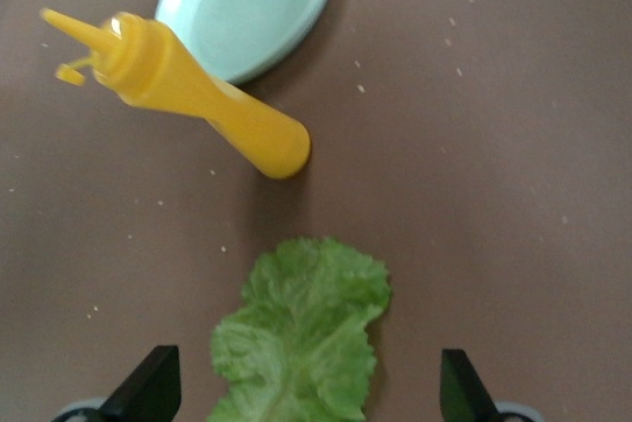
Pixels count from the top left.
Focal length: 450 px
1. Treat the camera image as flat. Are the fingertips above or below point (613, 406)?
above
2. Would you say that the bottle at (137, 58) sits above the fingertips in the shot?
yep
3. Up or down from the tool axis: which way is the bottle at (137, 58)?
up
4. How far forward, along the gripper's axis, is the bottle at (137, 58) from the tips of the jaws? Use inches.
2.5 in
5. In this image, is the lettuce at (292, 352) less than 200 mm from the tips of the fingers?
yep
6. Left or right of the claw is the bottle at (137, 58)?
left
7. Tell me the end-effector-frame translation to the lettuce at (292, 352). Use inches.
left: 0.8 in, down: 2.0 in, forward: 4.4 in
